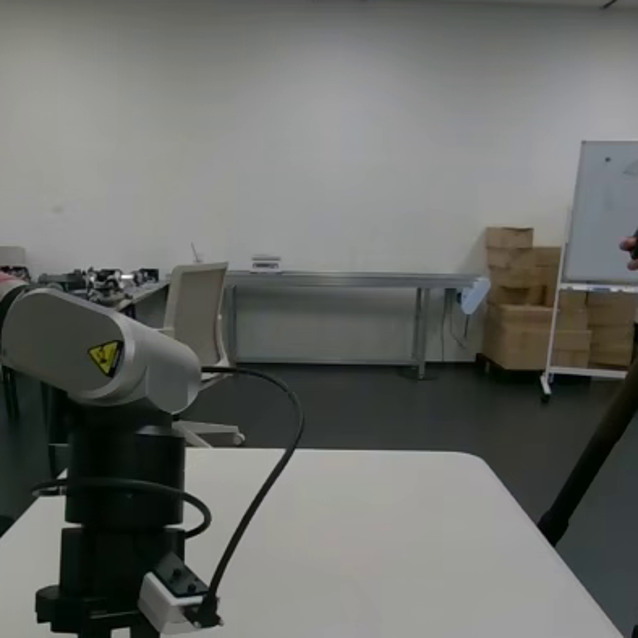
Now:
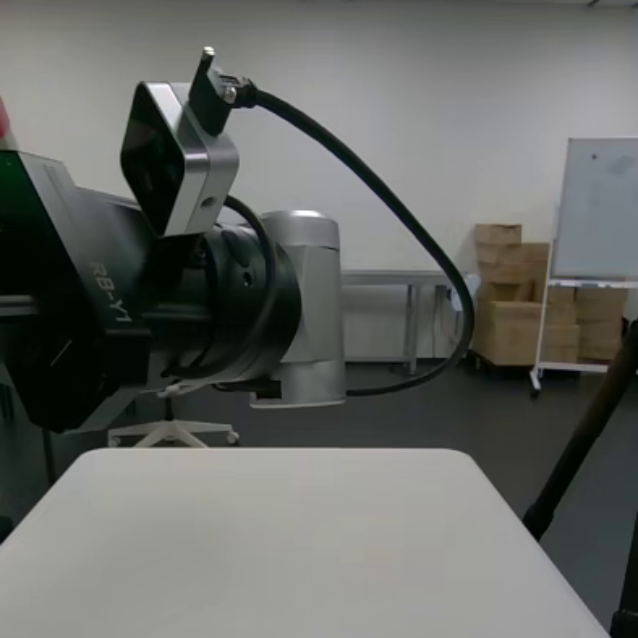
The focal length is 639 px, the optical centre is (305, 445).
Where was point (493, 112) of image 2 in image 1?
[505, 114]
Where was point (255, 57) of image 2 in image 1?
[266, 57]
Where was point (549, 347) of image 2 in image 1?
[560, 351]
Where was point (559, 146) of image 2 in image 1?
[571, 149]
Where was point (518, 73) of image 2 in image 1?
[531, 75]
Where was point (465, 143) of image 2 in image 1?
[477, 145]
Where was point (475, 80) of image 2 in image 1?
[487, 82]
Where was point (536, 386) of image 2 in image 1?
[547, 390]
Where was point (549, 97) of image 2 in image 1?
[562, 100]
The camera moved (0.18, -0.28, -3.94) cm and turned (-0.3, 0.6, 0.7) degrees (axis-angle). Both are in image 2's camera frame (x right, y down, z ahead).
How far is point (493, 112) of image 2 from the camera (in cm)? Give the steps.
In image 1: (505, 114)
Lens distortion: small
Without the rotation = (505, 114) rotated by (0.3, -0.6, -0.7) degrees = (494, 108)
Disparity in y = 108 - 112 = -4 px, too small to triangulate
Depth by eye: about 480.4 cm
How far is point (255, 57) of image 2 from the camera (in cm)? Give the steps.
In image 1: (266, 57)
Lens distortion: small
Without the rotation = (266, 57) rotated by (0.3, -0.6, -0.7) degrees = (254, 53)
Disparity in y = 53 - 57 = -4 px, too small to triangulate
Depth by eye: about 464.7 cm
